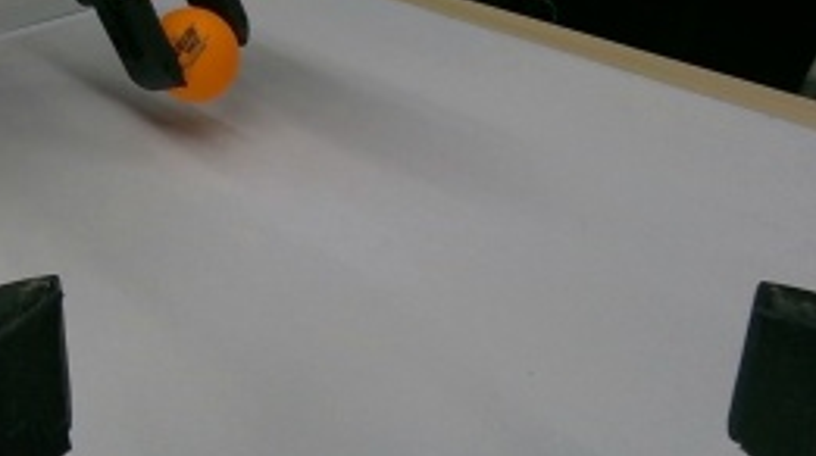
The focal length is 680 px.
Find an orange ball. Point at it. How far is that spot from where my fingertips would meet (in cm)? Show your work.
Where the fingertips would meet: at (384, 285), depth ≈ 11.2 cm
Orange ball: at (201, 35), depth ≈ 28.1 cm
Forward = object depth - fingertip depth = 28.1 - 11.2 = 16.9 cm
Right of the fingertips ≈ -6.2 cm
Down from the fingertips ≈ -9.4 cm
Straight-line distance = √(forward² + right² + down²) = √(16.9² + (-6.2)² + (-9.4)²) = 20.3 cm
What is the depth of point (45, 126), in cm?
31.9
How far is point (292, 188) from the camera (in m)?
0.283
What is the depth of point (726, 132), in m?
0.337
